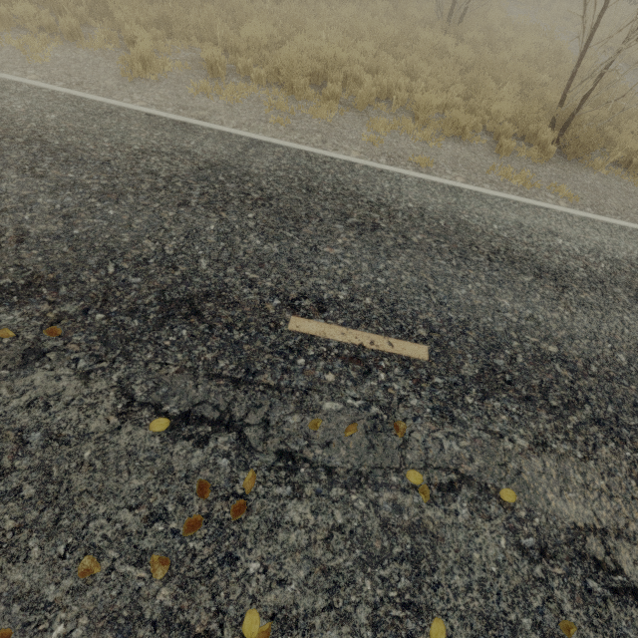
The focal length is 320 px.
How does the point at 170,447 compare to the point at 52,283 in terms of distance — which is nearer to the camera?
the point at 170,447

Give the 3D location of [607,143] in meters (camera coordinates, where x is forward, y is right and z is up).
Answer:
(7.88, 7.13, 4.35)

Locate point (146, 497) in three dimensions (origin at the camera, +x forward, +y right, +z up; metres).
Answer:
(2.37, -1.28, -1.33)

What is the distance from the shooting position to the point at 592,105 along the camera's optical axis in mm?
8586

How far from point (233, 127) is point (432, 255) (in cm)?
428

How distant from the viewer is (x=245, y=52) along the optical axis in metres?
7.32

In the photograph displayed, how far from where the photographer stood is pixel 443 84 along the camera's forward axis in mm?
7773

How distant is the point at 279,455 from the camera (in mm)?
2645

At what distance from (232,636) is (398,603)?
3.72 ft

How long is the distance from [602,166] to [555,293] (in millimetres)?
5114

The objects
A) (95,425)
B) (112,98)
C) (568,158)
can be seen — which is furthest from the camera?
(568,158)

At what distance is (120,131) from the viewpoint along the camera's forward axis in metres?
4.89

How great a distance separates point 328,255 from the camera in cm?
399

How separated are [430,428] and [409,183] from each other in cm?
404

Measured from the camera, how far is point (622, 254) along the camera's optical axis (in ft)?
16.4

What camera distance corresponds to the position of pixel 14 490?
2.29m

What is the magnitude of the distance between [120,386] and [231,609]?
6.16 ft

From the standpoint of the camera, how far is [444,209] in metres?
4.98

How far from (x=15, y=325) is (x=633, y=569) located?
5663mm

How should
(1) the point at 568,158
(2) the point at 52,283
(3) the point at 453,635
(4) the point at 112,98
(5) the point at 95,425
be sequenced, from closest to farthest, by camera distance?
(3) the point at 453,635, (5) the point at 95,425, (2) the point at 52,283, (4) the point at 112,98, (1) the point at 568,158

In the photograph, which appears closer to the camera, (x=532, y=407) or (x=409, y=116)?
(x=532, y=407)

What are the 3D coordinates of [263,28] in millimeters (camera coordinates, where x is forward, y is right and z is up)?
(7781, -1350, 7088)

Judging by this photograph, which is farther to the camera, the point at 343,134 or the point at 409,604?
the point at 343,134
